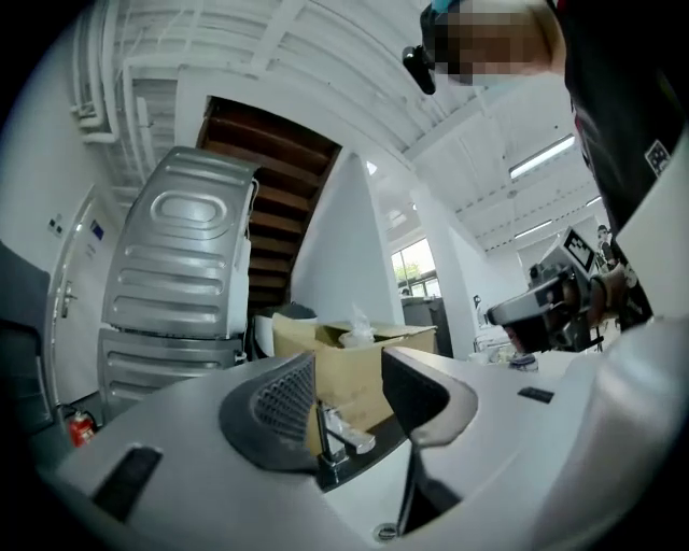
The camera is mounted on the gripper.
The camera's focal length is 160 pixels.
In this image, which is closer: the spot at (474, 246) or the spot at (444, 229)? Use a full sentence. -> Of the spot at (474, 246) and the spot at (444, 229), the lower depth value goes to the spot at (444, 229).
Please tell me the depth of the spot at (201, 328) as seen from the camera. Use a full sentence. -> The camera sees the spot at (201, 328) at a depth of 407 millimeters.
Give me the direct distance from the spot at (444, 229) to the spot at (257, 341). Use a full sentence. -> The Euclidean distance from the spot at (444, 229) to the spot at (257, 341) measures 1979 millimeters.
how much farther is the spot at (257, 341) compared to the spot at (306, 344)
Use a full sentence. -> Taking the spot at (306, 344) as the reference, the spot at (257, 341) is farther away by 672 millimeters.
